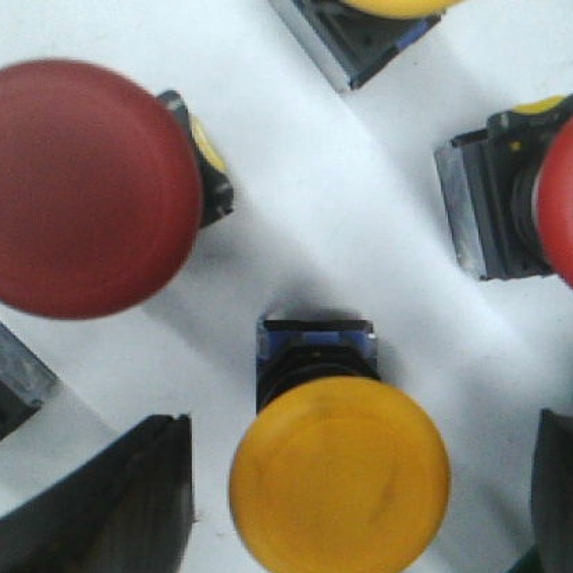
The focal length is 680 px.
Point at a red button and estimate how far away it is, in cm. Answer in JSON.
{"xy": [64, 191], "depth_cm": 10.0}
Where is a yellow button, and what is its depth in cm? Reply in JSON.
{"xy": [340, 476], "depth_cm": 11.6}
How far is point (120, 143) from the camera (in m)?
0.10
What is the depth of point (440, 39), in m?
0.18
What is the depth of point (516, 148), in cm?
14.8
